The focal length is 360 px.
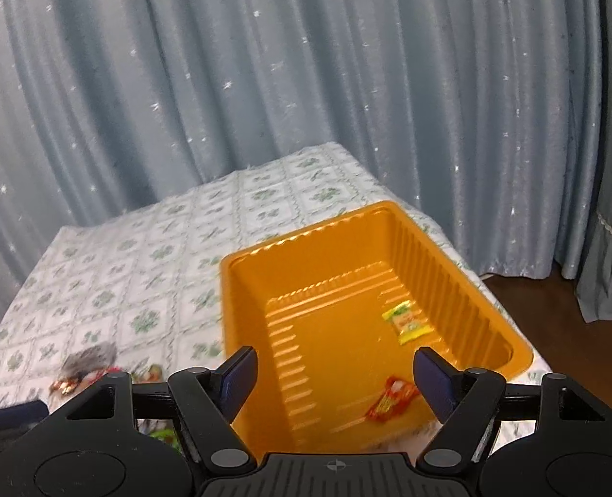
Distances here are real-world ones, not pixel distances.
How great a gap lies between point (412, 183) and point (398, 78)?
312mm

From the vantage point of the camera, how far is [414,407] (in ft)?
0.85

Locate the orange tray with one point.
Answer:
(454, 274)

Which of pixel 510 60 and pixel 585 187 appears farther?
pixel 585 187

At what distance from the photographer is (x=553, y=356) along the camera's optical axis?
39.13 inches

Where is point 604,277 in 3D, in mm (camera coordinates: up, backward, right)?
(-88, -940, 1022)

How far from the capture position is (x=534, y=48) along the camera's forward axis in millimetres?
816

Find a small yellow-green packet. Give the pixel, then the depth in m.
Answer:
(407, 323), 0.335 m

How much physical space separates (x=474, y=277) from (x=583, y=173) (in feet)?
3.24

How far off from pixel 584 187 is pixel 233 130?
1137mm

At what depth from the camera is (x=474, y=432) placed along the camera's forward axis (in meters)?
0.06

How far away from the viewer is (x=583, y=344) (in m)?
0.98

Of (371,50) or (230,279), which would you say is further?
(371,50)

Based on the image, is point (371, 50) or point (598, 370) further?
point (598, 370)

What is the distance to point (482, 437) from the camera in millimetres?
59

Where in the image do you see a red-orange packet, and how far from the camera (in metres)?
[391, 399], 0.265 metres

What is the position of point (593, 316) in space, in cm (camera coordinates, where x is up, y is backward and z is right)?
(-23.9, -102.1, 105.8)

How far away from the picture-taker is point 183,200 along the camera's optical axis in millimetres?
789

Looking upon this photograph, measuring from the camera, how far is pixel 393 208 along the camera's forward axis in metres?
0.41

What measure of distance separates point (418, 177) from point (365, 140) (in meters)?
0.20
